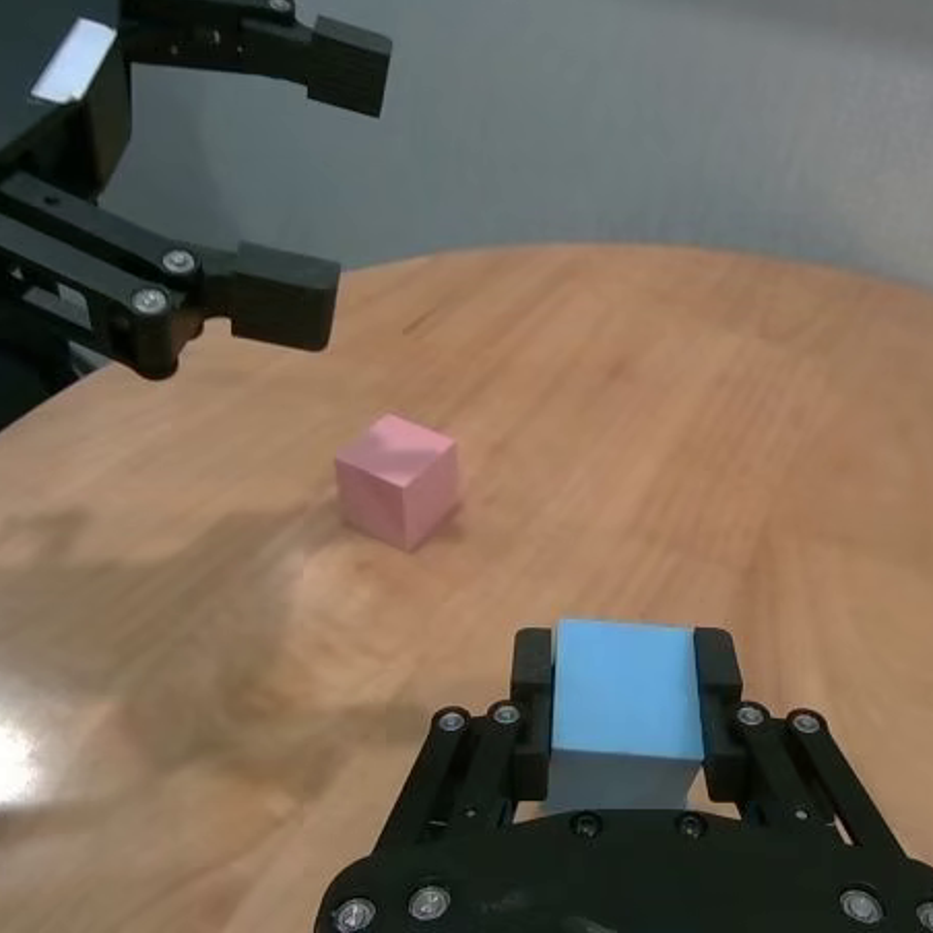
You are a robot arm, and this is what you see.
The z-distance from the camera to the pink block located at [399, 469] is 10.6 inches.
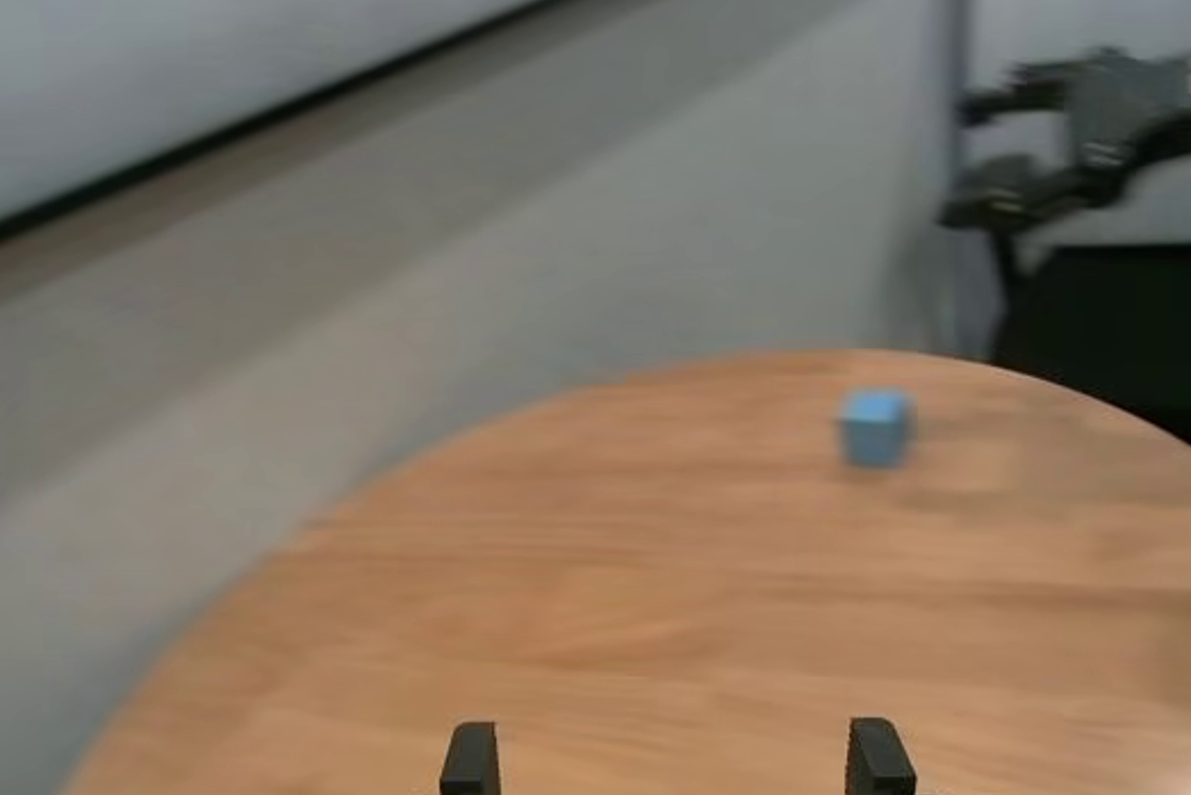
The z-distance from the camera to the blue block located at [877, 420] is 18.5 inches.
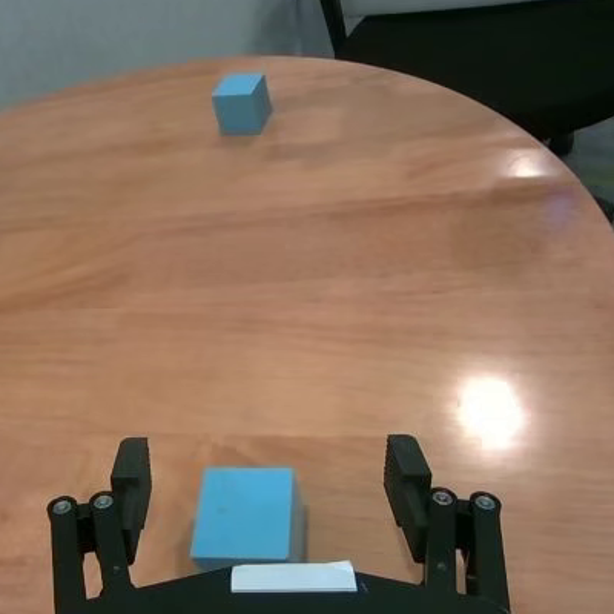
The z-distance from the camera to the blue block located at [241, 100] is 15.8 inches.
